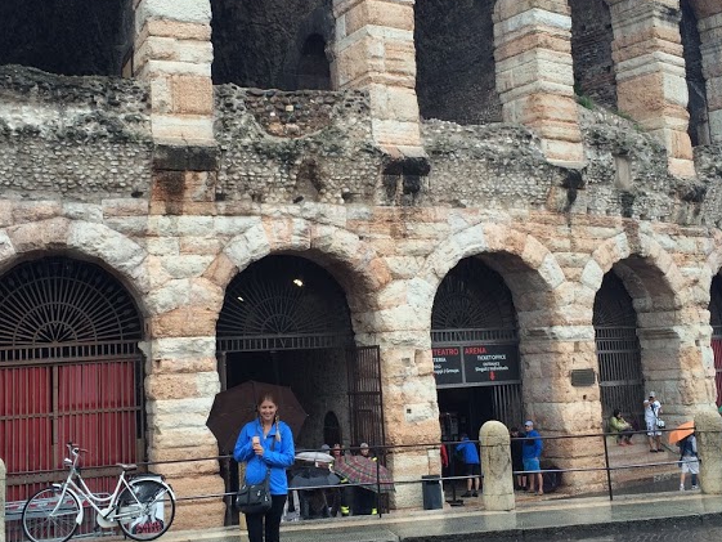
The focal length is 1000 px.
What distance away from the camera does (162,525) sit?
10.5 metres

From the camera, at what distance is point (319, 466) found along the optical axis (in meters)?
12.7

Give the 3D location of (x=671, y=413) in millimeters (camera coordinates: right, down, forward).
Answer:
(4852, 2226, 15910)

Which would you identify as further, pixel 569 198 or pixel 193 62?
pixel 569 198

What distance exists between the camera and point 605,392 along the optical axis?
16115 millimetres

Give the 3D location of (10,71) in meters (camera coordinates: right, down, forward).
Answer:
(-3.99, -2.27, 11.20)

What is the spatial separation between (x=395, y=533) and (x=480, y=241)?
4886mm

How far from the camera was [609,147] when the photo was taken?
15.0 meters

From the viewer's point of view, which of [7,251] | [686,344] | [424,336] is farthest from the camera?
[686,344]

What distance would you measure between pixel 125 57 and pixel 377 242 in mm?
4971

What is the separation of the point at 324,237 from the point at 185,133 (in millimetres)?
2167

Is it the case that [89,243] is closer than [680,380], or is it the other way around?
[89,243]

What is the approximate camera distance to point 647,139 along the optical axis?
15615 mm

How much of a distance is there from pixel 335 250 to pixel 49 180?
3575 millimetres

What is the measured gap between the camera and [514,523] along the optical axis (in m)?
10.5

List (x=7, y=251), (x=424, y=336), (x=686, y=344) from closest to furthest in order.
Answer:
1. (x=7, y=251)
2. (x=424, y=336)
3. (x=686, y=344)

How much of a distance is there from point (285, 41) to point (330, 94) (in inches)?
212

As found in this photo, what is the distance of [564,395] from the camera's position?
14190 millimetres

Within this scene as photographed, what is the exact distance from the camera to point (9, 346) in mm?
11587

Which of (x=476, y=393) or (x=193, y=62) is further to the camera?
(x=476, y=393)

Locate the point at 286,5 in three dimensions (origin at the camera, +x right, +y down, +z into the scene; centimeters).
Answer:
(-131, -465, 1730)

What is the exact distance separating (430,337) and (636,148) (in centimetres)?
465

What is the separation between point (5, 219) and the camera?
11.1 metres
